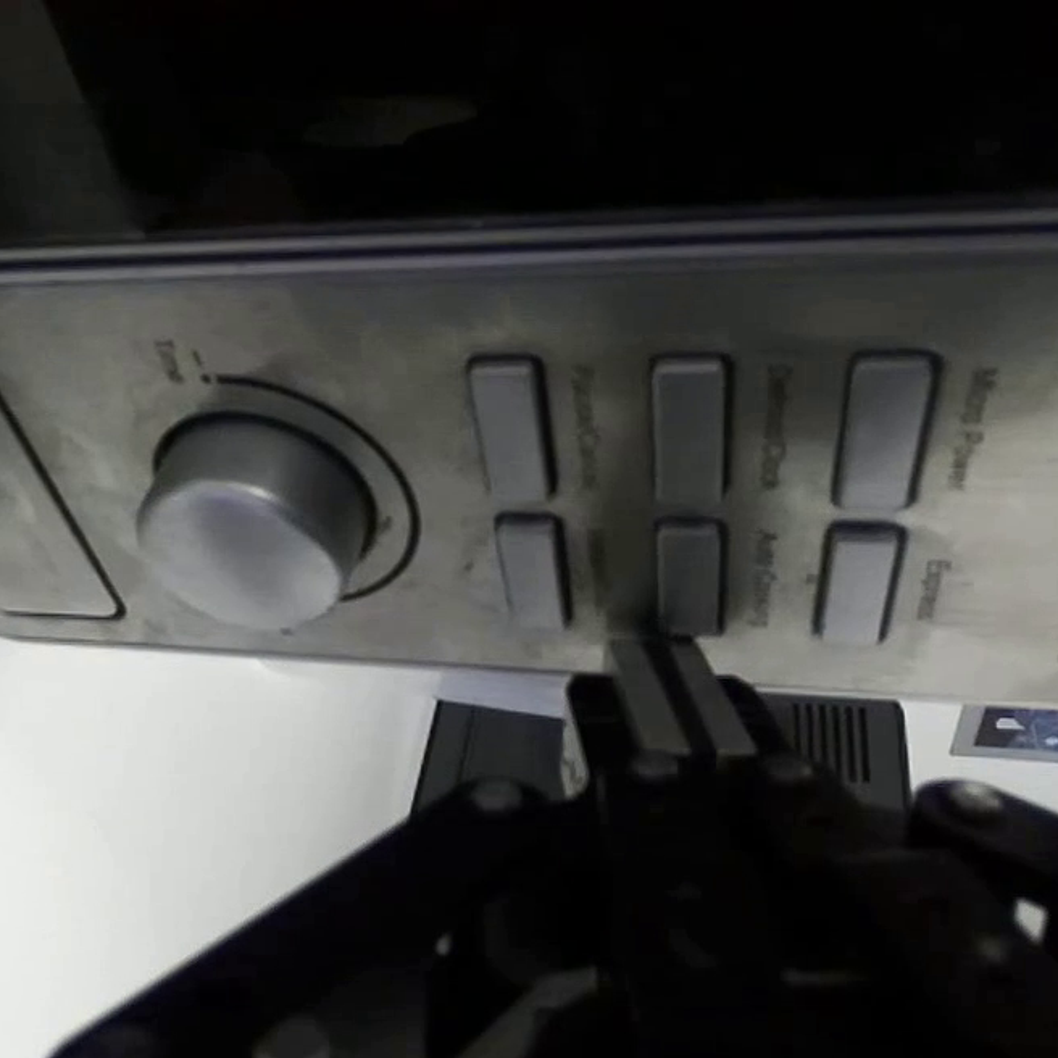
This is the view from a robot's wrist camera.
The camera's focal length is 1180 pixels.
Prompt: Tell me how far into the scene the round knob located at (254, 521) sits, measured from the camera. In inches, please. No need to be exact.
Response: 6 in

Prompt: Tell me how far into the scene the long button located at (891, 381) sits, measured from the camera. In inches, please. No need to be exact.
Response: 5 in

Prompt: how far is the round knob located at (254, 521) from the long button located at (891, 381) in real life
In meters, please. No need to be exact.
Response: 0.08 m

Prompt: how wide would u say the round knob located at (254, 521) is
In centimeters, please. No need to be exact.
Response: 3 cm

